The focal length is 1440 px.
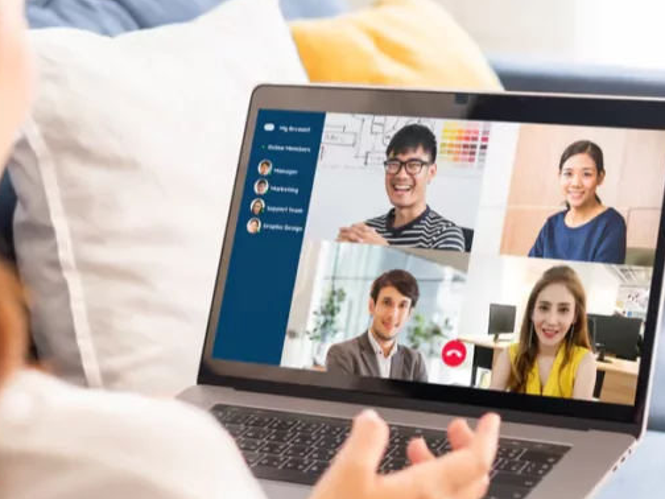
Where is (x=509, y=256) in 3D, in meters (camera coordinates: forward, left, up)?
(1.09, -0.13, -0.01)

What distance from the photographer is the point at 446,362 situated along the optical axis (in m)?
1.08

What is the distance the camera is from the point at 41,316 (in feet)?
3.77

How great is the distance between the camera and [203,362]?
3.76ft

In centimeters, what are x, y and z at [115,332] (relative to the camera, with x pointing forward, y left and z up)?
(114, 17, -6)

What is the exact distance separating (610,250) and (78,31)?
1.65ft

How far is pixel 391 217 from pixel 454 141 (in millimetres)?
80

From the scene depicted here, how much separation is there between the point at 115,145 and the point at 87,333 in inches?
6.0

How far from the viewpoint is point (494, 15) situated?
9.63ft

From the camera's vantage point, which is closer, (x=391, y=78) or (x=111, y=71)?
(x=111, y=71)

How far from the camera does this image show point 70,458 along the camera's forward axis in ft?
1.51

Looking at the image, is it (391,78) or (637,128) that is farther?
(391,78)

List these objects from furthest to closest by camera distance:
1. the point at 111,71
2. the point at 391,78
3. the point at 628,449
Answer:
the point at 391,78
the point at 111,71
the point at 628,449

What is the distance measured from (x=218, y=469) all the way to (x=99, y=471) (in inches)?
2.2

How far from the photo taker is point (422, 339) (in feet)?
3.57

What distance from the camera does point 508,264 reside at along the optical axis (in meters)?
1.09

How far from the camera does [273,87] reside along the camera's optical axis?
3.88 feet

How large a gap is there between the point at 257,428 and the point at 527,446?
20 cm

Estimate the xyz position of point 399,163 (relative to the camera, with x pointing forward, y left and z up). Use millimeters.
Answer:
(1133, -52, 68)

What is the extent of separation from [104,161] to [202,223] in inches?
3.9

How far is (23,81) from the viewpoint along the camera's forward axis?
21.3 inches

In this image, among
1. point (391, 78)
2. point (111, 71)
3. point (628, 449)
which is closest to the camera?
point (628, 449)
